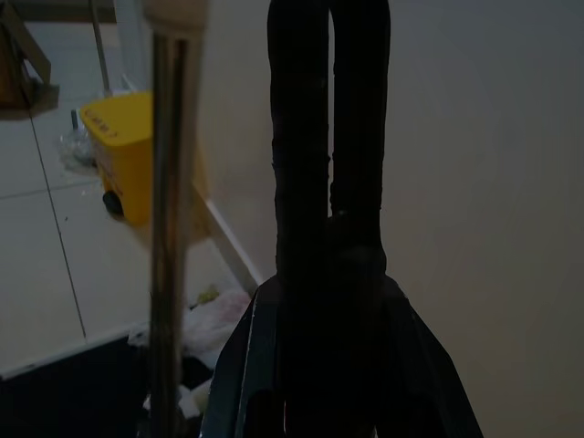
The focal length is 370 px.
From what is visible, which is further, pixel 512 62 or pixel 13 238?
pixel 13 238

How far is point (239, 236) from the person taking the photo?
0.837m

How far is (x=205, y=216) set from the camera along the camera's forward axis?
951mm

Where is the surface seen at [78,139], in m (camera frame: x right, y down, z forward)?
(-0.652, -0.226, 1.132)

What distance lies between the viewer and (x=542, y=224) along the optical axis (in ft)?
0.957

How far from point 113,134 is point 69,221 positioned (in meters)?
0.283

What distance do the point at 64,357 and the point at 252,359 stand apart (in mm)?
794

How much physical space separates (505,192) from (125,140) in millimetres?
756

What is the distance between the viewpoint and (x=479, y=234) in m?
0.339

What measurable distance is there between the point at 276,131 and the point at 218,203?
840 mm

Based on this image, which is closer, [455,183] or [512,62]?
[512,62]

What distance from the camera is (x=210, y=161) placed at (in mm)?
871

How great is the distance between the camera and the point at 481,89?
0.307 m

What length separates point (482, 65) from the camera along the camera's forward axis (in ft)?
0.990

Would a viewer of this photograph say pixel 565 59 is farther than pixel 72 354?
No

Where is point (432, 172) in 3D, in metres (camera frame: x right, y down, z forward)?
(0.139, -0.040, 0.365)

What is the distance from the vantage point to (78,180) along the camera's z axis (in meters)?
1.051
